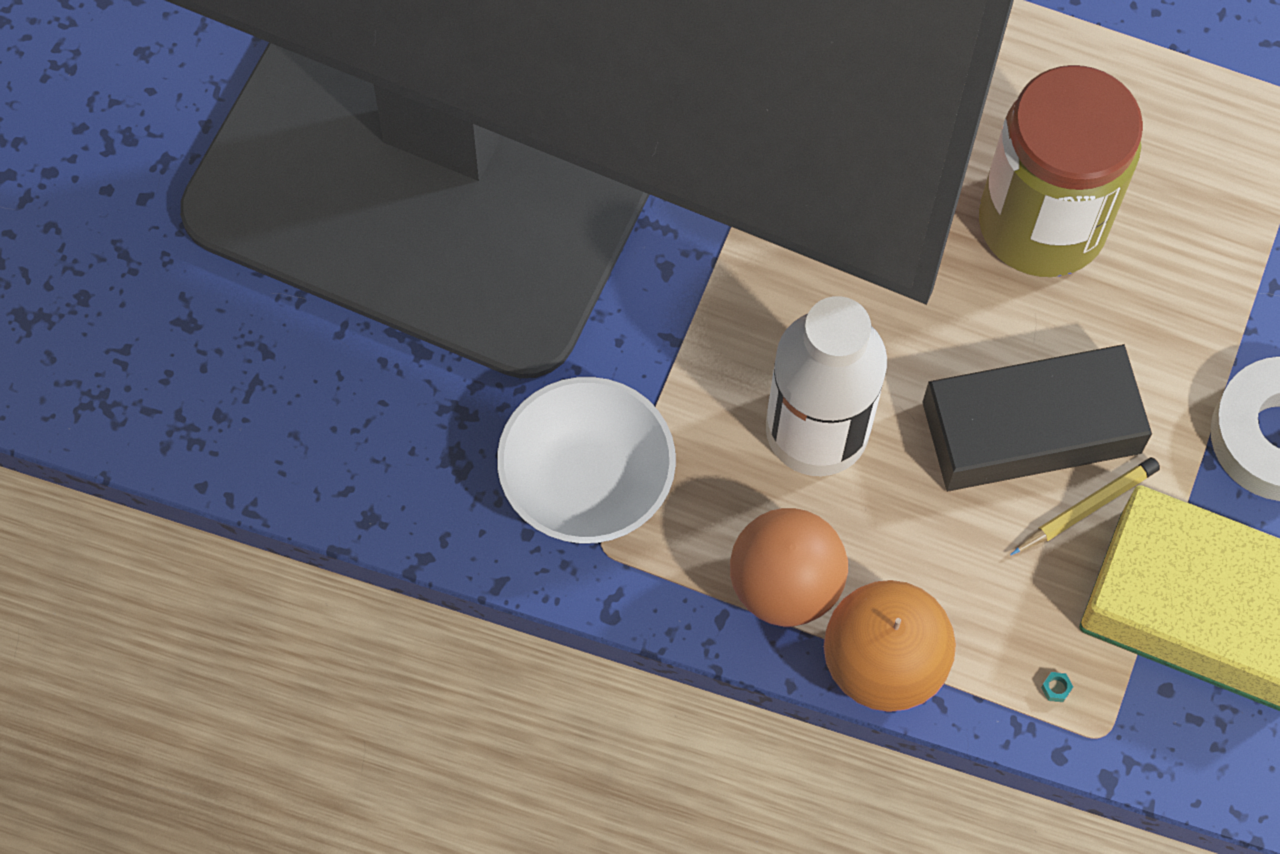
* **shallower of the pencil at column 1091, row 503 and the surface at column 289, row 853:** pencil at column 1091, row 503
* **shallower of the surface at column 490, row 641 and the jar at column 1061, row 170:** jar at column 1061, row 170
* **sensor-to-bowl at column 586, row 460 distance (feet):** 4.1
